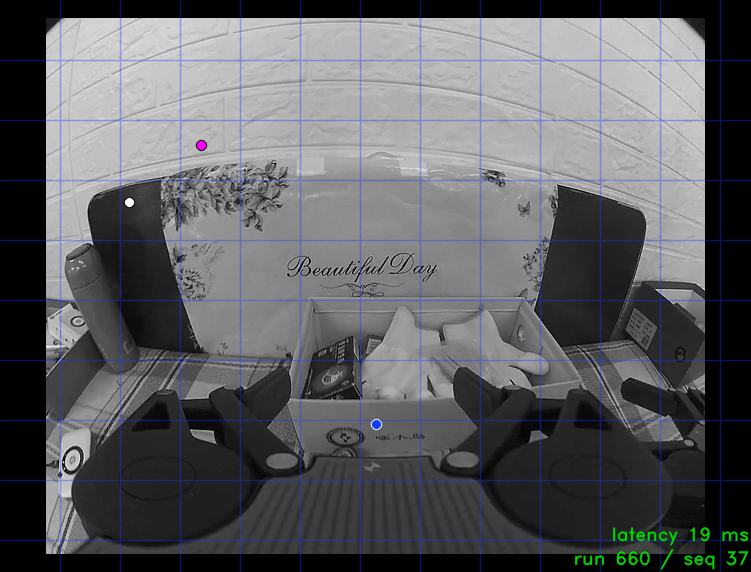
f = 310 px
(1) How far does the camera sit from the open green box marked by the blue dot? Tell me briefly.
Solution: 250 millimeters or so.
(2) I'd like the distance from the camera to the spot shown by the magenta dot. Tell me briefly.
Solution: Somewhere near 289 millimeters.
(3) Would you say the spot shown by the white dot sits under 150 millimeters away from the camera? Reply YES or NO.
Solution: NO
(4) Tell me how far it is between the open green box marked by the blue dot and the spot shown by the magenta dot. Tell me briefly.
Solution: Close to 357 millimeters.
